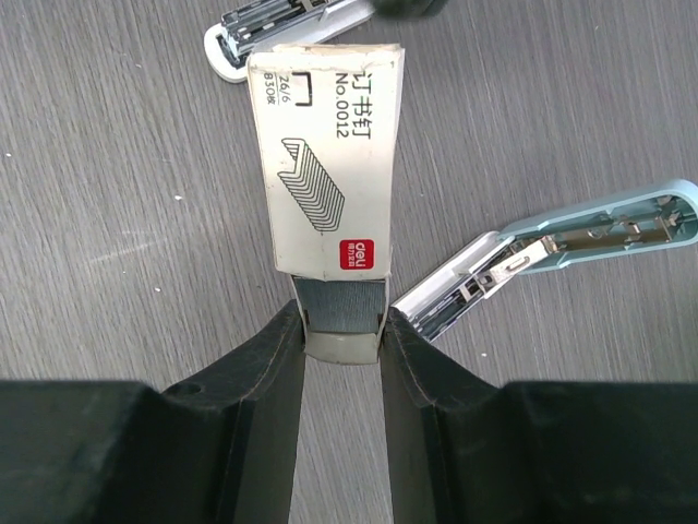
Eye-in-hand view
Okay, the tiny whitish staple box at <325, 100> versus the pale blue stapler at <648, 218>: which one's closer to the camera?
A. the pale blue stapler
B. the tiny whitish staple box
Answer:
B
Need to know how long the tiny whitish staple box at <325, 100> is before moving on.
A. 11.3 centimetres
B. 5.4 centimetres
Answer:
B
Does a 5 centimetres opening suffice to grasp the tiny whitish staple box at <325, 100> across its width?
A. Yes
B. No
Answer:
A
